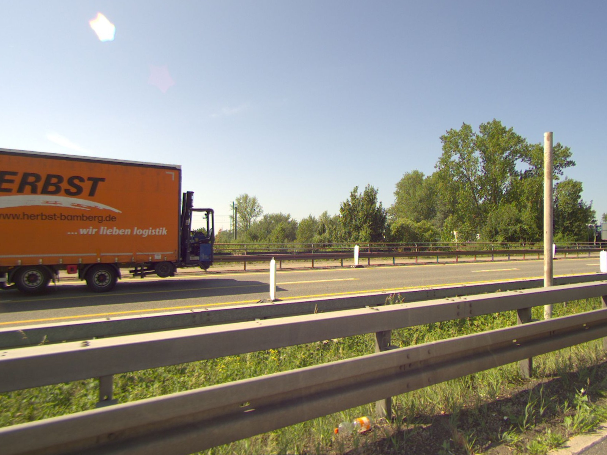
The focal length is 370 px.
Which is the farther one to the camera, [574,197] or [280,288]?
[574,197]

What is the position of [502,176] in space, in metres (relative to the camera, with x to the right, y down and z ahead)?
(26.81, -6.54, 51.00)

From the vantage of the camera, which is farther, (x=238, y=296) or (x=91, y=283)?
(x=91, y=283)

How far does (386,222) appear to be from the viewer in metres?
32.7

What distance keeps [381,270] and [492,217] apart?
3379 cm

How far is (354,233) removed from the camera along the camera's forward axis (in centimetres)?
3228

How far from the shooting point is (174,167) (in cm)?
1265

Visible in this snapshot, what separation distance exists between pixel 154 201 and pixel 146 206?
0.31m

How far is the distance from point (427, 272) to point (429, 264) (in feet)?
13.8

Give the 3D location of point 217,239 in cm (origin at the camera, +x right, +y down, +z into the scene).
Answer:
(-329, 44, 1427)

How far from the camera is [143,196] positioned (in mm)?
12168

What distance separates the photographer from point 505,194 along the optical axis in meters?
53.3

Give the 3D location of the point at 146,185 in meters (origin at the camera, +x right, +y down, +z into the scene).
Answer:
(-5.18, -1.31, 12.19)

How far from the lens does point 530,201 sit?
4787cm

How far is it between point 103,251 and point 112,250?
297 mm

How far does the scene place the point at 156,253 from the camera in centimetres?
1240

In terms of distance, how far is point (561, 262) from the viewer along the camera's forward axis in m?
24.2

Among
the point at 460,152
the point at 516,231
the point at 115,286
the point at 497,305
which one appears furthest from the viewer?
the point at 460,152

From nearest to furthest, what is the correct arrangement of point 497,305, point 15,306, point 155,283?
point 497,305 < point 15,306 < point 155,283

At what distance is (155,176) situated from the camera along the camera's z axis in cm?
1235

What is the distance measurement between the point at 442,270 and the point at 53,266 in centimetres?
1648

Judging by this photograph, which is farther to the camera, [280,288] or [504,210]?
[504,210]

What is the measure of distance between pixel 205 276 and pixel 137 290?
3554 millimetres
